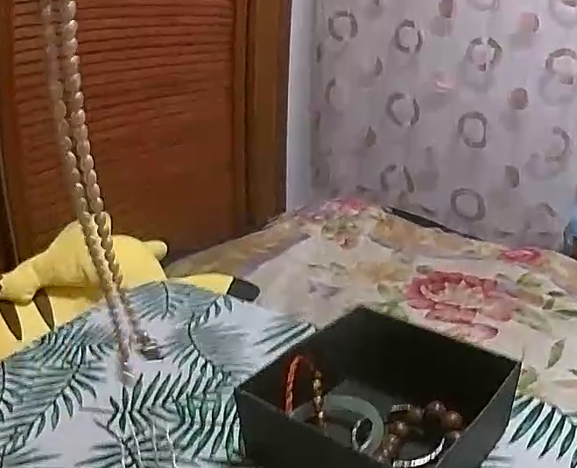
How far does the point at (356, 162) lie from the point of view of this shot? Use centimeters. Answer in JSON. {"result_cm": 245.1}
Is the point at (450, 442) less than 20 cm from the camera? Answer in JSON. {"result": false}
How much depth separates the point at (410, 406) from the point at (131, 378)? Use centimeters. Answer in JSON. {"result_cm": 8.6}
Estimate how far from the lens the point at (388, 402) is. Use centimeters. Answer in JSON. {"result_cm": 36.4}
